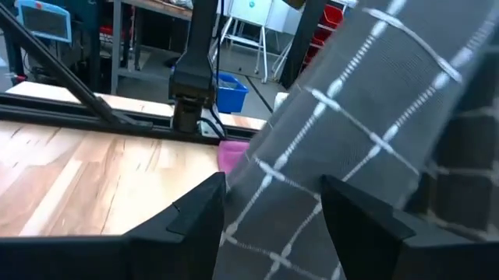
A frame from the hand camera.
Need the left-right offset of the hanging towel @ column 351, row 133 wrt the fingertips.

right by 3.0 cm

